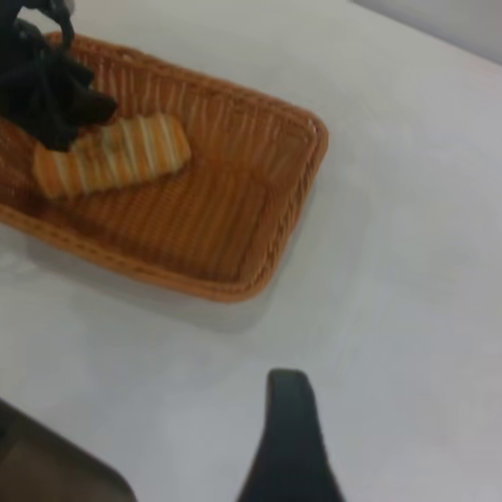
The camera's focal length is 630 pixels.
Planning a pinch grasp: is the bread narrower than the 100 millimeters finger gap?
yes

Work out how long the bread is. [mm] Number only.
143

